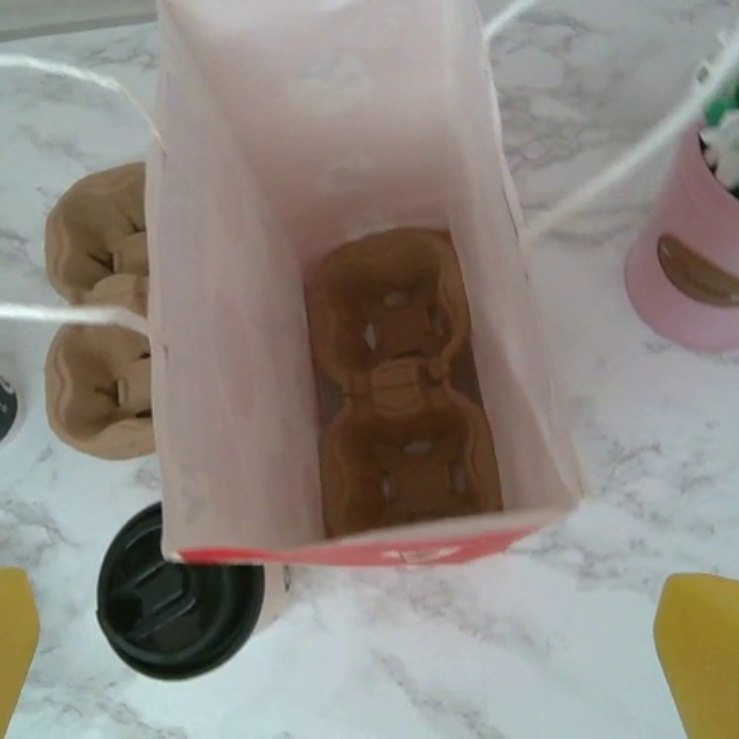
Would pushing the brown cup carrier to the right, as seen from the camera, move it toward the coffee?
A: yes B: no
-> B
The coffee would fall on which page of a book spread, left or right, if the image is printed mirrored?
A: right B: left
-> A
